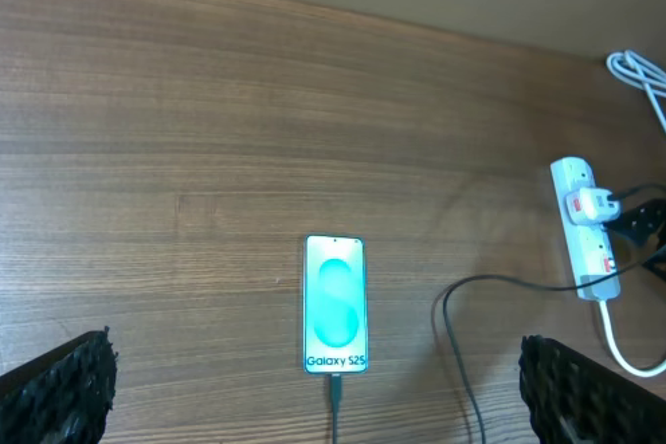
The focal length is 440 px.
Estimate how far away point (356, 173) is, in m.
0.54
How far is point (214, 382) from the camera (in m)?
0.41
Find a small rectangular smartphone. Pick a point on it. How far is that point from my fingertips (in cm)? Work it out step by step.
Where the fingertips would meet: at (321, 357), depth ≈ 9.5 cm
Small rectangular smartphone: at (335, 264), depth ≈ 48.6 cm
Forward = object depth − fingertip depth = 48.6 − 9.5 = 39.1 cm
Right of the fingertips ≈ 1.1 cm
Down from the fingertips ≈ 3.4 cm
Total distance = √(forward² + right² + down²) = √(39.1² + 1.1² + 3.4²) = 39.3 cm
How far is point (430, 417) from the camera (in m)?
0.47
